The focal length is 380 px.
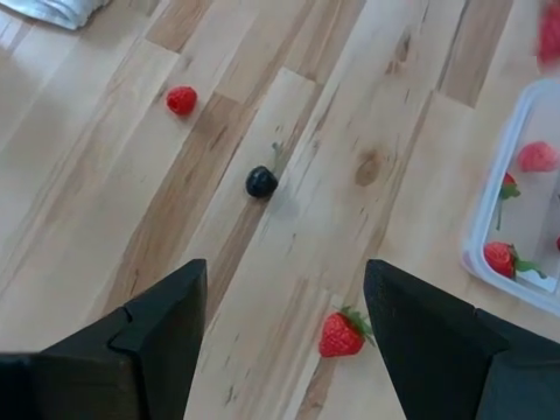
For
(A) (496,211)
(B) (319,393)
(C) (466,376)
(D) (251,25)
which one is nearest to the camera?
(C) (466,376)

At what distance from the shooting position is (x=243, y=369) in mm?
287

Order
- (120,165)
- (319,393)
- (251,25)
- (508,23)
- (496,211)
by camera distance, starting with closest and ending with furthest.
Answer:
(319,393)
(120,165)
(496,211)
(251,25)
(508,23)

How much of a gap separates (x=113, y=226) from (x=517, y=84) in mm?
391

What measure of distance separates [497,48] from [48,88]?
0.42 m

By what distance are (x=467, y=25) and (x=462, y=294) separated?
0.26 metres

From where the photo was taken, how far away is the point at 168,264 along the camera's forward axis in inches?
11.77

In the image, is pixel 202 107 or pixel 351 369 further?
pixel 202 107

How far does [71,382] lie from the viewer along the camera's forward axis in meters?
0.04

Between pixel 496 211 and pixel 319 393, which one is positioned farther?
pixel 496 211

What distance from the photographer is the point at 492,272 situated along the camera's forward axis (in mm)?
274

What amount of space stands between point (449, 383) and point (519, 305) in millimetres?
303

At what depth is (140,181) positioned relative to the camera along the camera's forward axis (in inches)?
12.28

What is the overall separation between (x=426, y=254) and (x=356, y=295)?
70mm

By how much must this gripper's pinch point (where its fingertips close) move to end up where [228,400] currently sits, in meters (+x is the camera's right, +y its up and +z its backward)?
(-0.043, -0.124, -0.171)

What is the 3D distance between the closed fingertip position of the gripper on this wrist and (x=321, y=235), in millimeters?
209

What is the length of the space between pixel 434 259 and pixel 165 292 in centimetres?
28.7

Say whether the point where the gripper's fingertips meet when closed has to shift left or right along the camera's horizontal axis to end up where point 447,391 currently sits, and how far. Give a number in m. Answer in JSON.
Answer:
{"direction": "right", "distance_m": 0.027}

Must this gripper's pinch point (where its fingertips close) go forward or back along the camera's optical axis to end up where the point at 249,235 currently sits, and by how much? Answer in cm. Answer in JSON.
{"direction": "forward", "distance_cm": 20.1}

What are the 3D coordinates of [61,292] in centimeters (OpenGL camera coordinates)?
(-17.2, -6.5, -28.6)

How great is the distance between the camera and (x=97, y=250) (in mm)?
296

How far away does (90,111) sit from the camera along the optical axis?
322 mm

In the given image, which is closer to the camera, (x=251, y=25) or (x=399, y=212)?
(x=399, y=212)

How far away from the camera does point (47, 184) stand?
304mm

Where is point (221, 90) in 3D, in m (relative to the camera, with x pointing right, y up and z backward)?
(-0.053, 0.108, -0.338)

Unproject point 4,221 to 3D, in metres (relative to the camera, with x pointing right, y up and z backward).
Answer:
(-0.225, -0.009, -0.294)

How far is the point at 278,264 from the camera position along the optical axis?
308 millimetres
